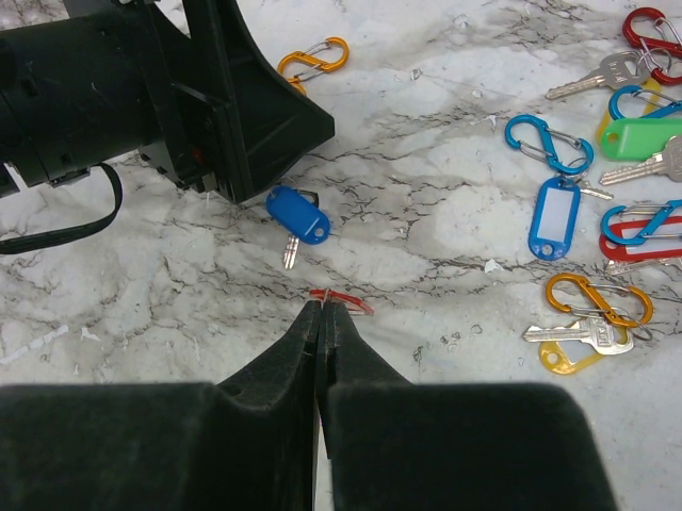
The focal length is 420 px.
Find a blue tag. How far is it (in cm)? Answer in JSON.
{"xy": [555, 213], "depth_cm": 23.5}
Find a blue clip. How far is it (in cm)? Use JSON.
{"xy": [548, 153], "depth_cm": 23.8}
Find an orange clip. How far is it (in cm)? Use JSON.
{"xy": [304, 58], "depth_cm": 28.7}
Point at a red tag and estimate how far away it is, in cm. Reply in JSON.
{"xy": [654, 249], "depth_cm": 22.0}
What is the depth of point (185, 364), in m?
0.273
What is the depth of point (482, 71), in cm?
26.2
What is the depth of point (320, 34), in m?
0.293
